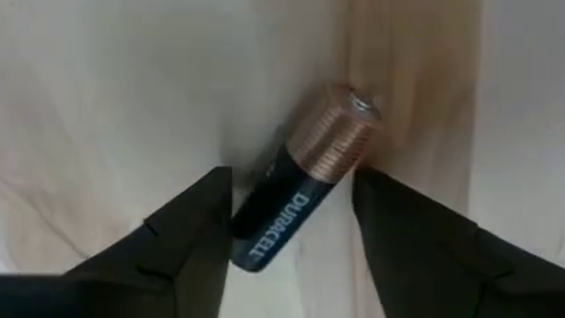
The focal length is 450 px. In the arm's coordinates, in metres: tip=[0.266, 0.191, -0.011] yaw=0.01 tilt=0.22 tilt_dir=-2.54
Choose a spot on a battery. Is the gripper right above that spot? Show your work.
Battery: pixel (325, 147)
Spot straight below the gripper: (300, 191)
Offset right in the image ~ 0.005 m
Offset up in the image ~ 0.022 m
Image right, in the arm's axes = (cos(yaw), sin(yaw)) = (cos(0.01), sin(0.01)) = (1.000, 0.010)
Image up, in the arm's axes = (-sin(yaw), cos(yaw)) = (-0.010, 1.000)
Move = offset right * image right + offset up * image up = 0.005 * (1.000, 0.010) + 0.022 * (-0.010, 1.000) = (0.005, 0.022) m
New position = tip + move = (0.266, 0.191) + (0.005, 0.022) = (0.271, 0.213) m
Distance to move = sqrt(0.005**2 + 0.022**2) = 0.023 m
Lined up (within 0.02 m)? 0.023 >= 0.02, so no
